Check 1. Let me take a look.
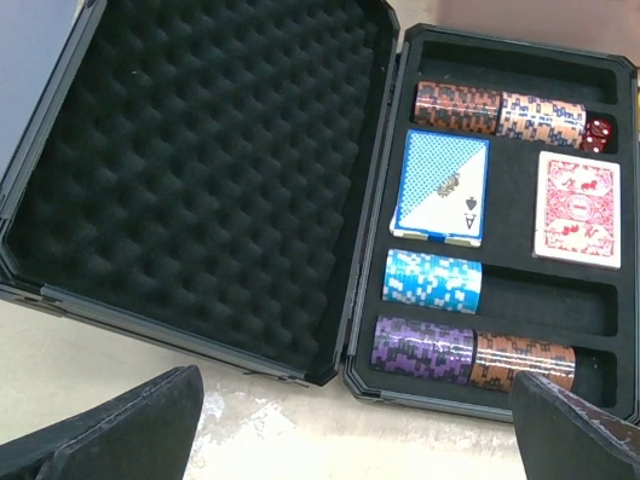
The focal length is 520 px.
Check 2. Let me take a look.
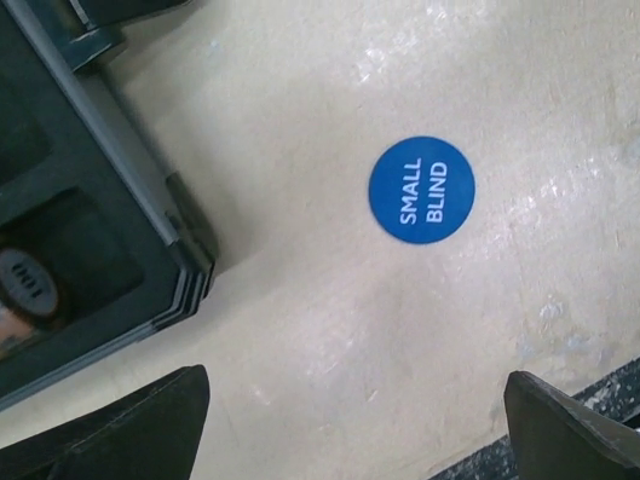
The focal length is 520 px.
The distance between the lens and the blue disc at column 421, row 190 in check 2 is 23.9 cm.
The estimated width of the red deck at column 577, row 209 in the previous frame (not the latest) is 6.6 cm.
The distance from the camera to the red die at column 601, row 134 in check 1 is 44.1 cm.
